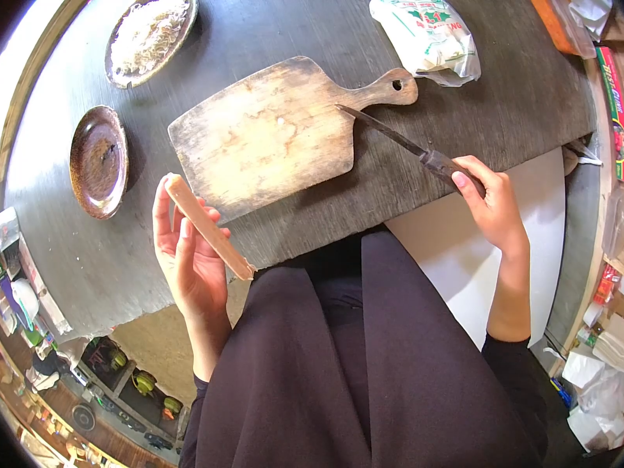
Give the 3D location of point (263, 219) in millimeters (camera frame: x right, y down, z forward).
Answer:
(-66, -20, 327)

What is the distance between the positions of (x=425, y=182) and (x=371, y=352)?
231 mm

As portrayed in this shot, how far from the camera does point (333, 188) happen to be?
1.000 ft

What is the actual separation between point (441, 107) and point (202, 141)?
31.6 centimetres

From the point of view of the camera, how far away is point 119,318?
1.469 ft

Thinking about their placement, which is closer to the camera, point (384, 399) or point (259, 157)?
point (384, 399)

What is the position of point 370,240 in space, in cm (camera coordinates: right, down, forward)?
(7.8, 0.9, 31.6)

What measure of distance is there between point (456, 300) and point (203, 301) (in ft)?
1.71

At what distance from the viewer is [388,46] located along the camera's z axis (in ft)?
0.75

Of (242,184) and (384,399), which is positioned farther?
(242,184)

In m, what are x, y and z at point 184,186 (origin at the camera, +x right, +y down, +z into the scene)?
(-0.097, -0.036, 0.164)

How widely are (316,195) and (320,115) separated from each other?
0.10 m

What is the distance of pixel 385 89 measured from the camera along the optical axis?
24.0cm

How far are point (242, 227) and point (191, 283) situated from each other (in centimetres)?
15.1

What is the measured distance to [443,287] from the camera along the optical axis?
476 mm

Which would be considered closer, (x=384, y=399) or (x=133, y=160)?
(x=384, y=399)

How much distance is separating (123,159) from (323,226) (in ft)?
1.07

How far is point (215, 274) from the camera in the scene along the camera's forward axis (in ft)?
0.76

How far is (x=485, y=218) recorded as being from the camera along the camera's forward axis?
0.700 feet

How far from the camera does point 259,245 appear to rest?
341mm

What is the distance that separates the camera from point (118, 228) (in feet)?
1.10
